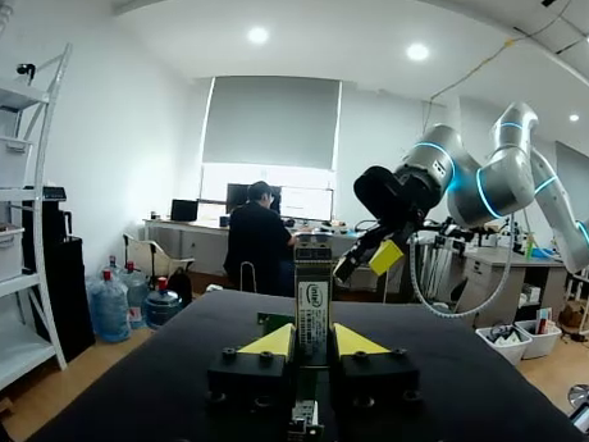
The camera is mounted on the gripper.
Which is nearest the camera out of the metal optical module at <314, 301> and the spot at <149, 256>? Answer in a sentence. Pretty sure it's the metal optical module at <314, 301>.
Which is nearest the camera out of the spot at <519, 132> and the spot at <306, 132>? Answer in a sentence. Pretty sure it's the spot at <519, 132>.
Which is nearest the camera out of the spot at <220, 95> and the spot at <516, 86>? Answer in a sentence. Pretty sure it's the spot at <516, 86>.
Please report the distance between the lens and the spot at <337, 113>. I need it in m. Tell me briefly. Roughly 3.02 m.
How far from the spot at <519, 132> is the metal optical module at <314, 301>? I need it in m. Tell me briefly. Somewhere around 0.59 m.
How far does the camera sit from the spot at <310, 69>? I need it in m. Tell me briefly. 2.80 m or so.
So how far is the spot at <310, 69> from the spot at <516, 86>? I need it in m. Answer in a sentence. It comes to 2.39 m.
